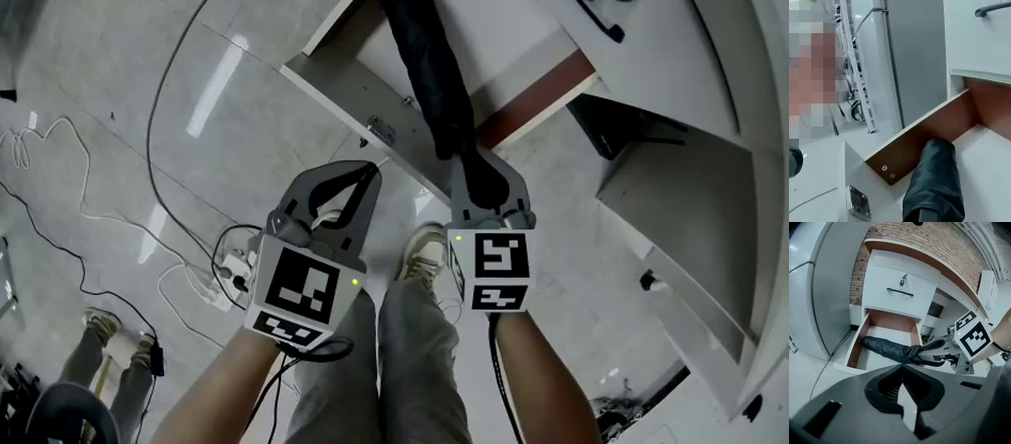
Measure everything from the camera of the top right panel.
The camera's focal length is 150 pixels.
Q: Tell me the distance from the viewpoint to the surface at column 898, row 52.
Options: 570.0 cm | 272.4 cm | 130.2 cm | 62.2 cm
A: 62.2 cm
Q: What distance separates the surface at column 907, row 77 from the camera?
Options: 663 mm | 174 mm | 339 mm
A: 663 mm
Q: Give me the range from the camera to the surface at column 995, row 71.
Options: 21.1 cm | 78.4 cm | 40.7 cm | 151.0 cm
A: 21.1 cm
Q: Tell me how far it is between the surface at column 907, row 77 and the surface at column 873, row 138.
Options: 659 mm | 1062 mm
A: 659 mm
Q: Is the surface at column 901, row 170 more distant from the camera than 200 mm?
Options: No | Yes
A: Yes
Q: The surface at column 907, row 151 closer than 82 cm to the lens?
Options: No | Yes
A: Yes
